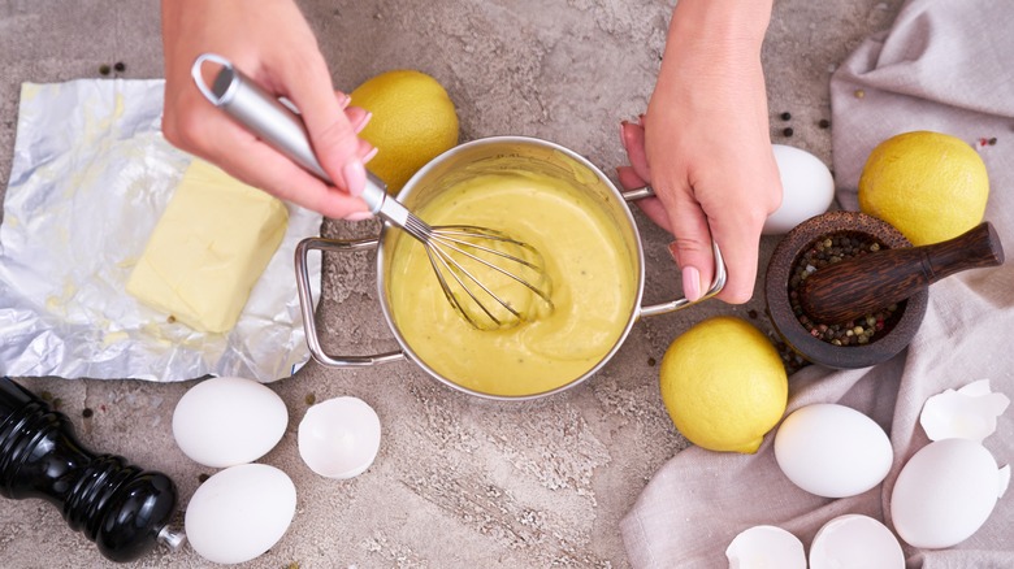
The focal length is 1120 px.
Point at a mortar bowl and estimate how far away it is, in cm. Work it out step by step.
Position in the image: (792, 313)
Endpoints: (794, 227), (880, 361)
Size in the image = √((880 - 794)² + (361 - 227)²) = 159 px
True size ≈ 7.6 cm
Depth = focal length · true size / size in the image = 1120 · 7.6 / 159 = 53.5 cm
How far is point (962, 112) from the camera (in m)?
0.579
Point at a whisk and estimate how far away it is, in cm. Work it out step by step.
Position in the image: (451, 251)
Endpoints: (194, 66), (545, 313)
Size in the image = √((545 - 194)² + (313 - 66)²) = 429 px
True size ≈ 20.0 cm
Depth = focal length · true size / size in the image = 1120 · 20.0 / 429 = 52.2 cm
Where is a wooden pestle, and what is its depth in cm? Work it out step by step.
Position in the image: (893, 274)
Endpoints: (800, 303), (1000, 243)
Size in the image = √((1000 - 800)² + (303 - 243)²) = 209 px
True size ≈ 9.5 cm
Depth = focal length · true size / size in the image = 1120 · 9.5 / 209 = 50.9 cm
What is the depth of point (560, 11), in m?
0.606
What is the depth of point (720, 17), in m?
0.486
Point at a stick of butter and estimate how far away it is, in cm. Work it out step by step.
Position in the image: (208, 250)
Endpoints: (169, 315), (246, 186)
Size in the image = √((246 - 169)² + (315 - 186)²) = 150 px
True size ≈ 7.6 cm
Depth = focal length · true size / size in the image = 1120 · 7.6 / 150 = 56.7 cm
